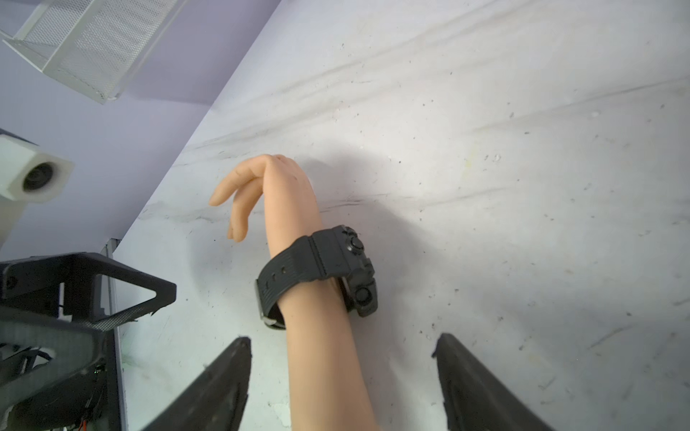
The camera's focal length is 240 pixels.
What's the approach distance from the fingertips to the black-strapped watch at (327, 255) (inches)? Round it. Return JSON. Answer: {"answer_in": 2}
